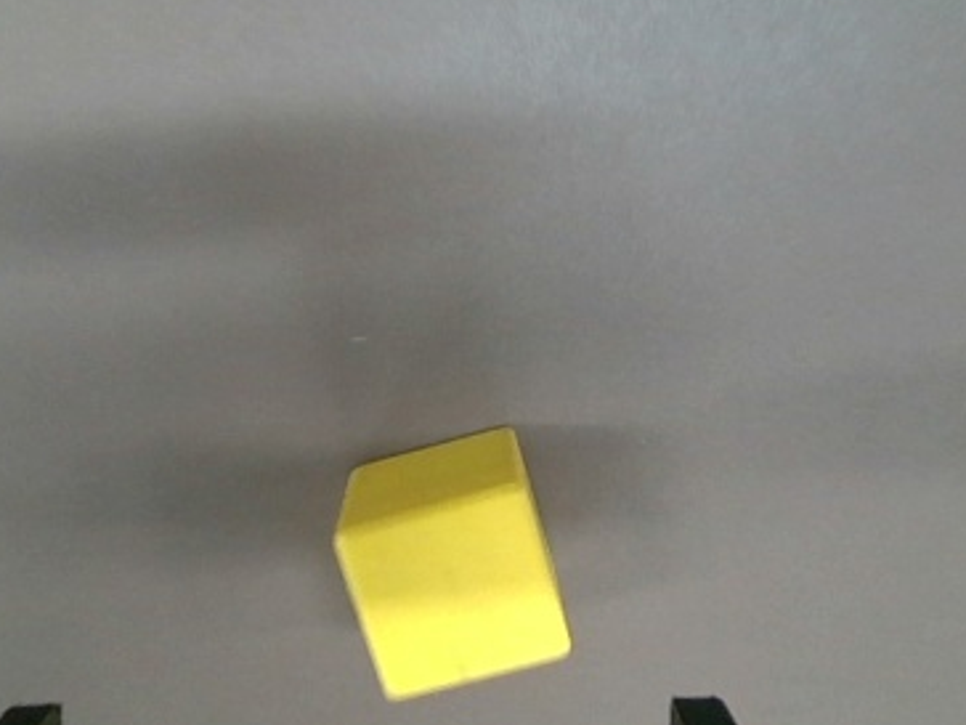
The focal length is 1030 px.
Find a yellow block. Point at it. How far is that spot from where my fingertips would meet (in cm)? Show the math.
Where the fingertips would meet: at (368, 718), depth ≈ 16.4 cm
Yellow block: at (439, 532), depth ≈ 24.5 cm
Ahead = object depth − fingertip depth = 24.5 − 16.4 = 8.1 cm
Right of the fingertips ≈ 1.1 cm
Down from the fingertips ≈ -1.5 cm
Distance = √(ahead² + right² + down²) = √(8.1² + 1.1² + (-1.5)²) = 8.3 cm
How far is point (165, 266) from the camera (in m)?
0.284
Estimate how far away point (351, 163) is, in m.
0.276
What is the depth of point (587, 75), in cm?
26.9
